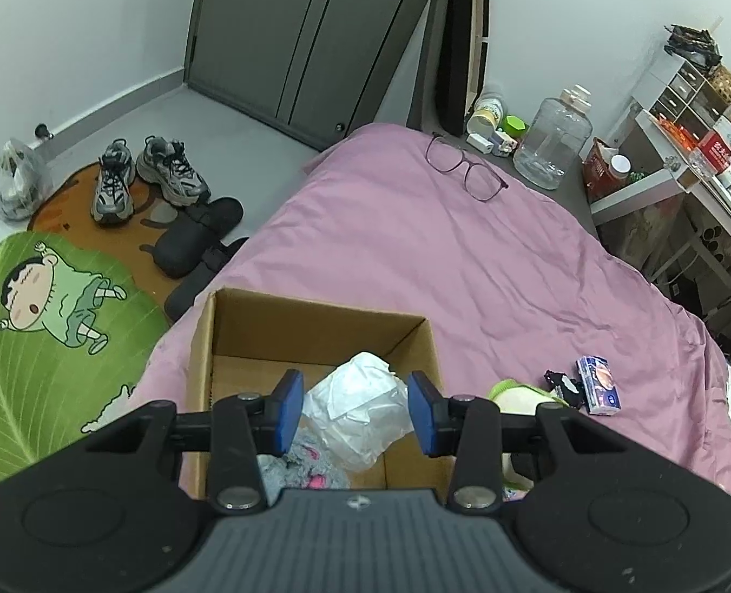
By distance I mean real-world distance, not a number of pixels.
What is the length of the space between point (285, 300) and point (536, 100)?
103.0 centimetres

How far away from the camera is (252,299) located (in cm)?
25.4

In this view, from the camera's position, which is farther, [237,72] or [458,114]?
[237,72]

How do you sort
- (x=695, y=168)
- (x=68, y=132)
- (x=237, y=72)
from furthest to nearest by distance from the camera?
(x=237, y=72) → (x=68, y=132) → (x=695, y=168)

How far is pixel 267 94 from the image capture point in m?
1.25

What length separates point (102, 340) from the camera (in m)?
0.70

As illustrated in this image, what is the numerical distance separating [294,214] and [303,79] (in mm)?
954

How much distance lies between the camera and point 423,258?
465mm

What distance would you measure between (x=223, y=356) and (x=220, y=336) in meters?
0.03

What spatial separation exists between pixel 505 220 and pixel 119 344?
29.81 inches

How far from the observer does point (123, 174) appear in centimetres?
84.2

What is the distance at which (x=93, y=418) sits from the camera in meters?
0.61

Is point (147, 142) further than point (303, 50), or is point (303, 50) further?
point (303, 50)

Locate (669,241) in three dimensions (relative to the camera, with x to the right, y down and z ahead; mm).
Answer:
(860, -146, 896)

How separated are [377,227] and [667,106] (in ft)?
2.67

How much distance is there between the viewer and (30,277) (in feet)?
2.27

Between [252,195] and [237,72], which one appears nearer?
[252,195]

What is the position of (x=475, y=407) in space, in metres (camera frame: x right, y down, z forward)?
(0.029, 0.029, 0.100)

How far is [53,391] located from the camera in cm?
60.0

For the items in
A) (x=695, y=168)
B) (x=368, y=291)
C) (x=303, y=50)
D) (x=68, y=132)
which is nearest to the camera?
(x=368, y=291)

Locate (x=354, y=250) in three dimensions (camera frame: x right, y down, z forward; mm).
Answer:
(-12, -50, 435)

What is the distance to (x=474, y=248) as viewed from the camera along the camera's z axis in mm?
504

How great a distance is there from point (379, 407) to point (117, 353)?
754mm
